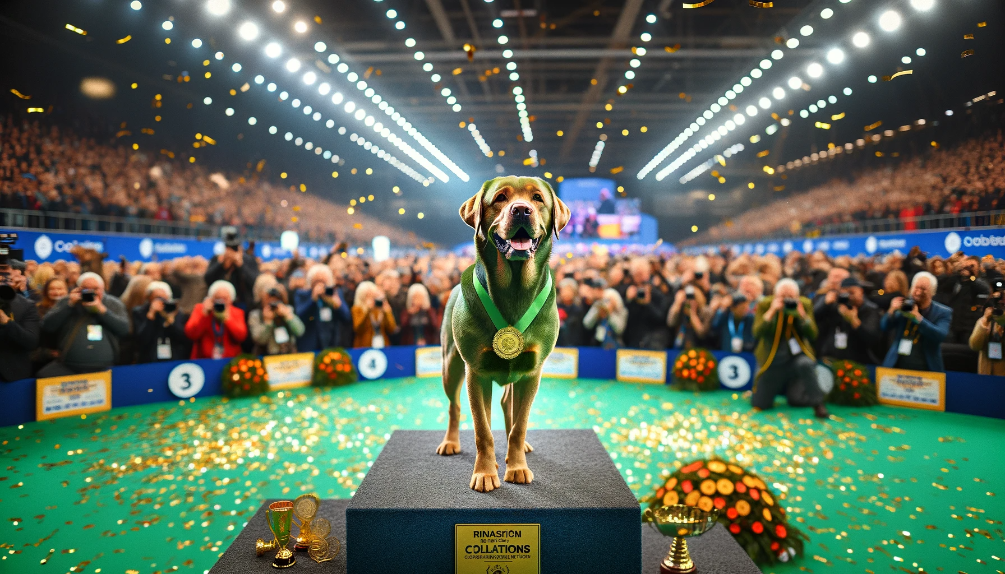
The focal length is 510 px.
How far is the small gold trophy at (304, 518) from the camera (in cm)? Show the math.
Edges: (307, 493), (307, 550)
Actual size: about 26.5 cm
Size in the image = 550 - 493 = 57 px
Depth = focal length * actual size / size in the image = 510 * 26.5 / 57 = 237.1 cm
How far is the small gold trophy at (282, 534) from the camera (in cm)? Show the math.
Edges: (279, 500), (282, 567)
Actual size: about 30.1 cm
Size in the image = sqrt((282 - 279)^2 + (567 - 500)^2) = 67 px
Depth = focal length * actual size / size in the image = 510 * 30.1 / 67 = 229.1 cm
